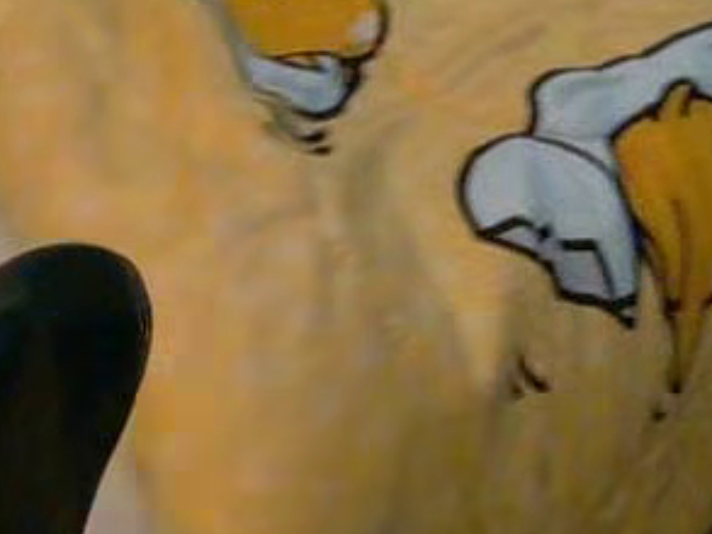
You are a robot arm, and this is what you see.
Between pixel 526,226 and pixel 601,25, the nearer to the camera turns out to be pixel 526,226.
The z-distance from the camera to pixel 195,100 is 425 millimetres.
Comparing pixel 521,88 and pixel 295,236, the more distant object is pixel 521,88.
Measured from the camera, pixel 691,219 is 529 millimetres away.
